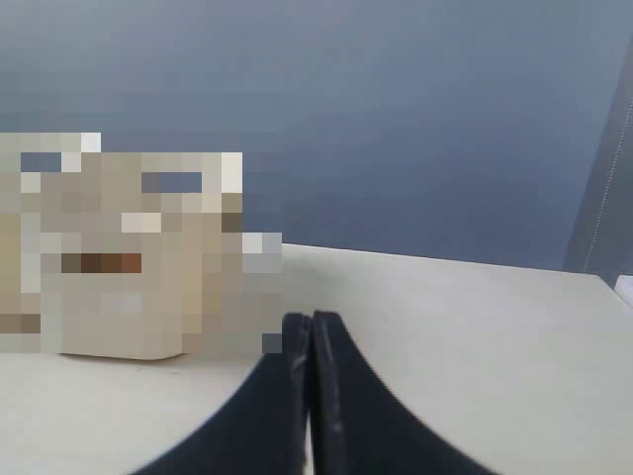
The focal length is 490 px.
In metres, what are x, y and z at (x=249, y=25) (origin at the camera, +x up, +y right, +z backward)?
(0.342, -0.117, -0.873)

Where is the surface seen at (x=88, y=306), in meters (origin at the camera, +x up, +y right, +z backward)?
(-0.076, -0.194, -0.421)

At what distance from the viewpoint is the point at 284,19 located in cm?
86.6

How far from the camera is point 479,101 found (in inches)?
35.60

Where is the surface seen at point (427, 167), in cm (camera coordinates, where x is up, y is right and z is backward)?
(9.7, 22.0, -95.5)

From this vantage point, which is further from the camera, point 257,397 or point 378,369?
point 378,369

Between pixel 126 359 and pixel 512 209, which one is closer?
pixel 126 359

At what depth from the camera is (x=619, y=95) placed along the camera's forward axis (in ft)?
2.932

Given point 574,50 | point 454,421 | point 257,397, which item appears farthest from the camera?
point 574,50

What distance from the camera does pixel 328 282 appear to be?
0.612 metres

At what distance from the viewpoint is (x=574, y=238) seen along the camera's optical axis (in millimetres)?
1005

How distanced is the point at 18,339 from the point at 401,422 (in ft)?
1.632

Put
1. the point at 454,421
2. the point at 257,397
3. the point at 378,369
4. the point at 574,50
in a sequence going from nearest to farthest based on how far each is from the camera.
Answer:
the point at 257,397 < the point at 454,421 < the point at 378,369 < the point at 574,50

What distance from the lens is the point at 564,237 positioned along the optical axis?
1.004 metres

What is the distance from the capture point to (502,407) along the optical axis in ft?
1.412

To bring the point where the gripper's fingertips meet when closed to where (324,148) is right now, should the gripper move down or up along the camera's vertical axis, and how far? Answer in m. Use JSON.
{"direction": "up", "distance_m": 0.165}

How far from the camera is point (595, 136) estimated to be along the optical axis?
3.026ft

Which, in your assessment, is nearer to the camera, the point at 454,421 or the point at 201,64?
the point at 454,421

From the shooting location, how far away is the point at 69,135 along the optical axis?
97.5 cm

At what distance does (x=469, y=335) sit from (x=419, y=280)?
12.1cm

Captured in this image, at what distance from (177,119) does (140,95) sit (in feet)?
0.259

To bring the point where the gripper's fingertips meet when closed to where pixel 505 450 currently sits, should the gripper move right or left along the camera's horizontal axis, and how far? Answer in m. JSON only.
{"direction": "right", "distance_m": 0.150}

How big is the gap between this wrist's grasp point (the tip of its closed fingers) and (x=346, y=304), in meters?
0.455

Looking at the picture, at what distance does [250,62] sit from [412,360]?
0.632 meters

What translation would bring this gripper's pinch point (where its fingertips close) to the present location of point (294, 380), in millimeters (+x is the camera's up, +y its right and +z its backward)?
(4, -3, 35)

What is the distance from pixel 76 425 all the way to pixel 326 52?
2.333 feet

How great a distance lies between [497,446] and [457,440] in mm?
32
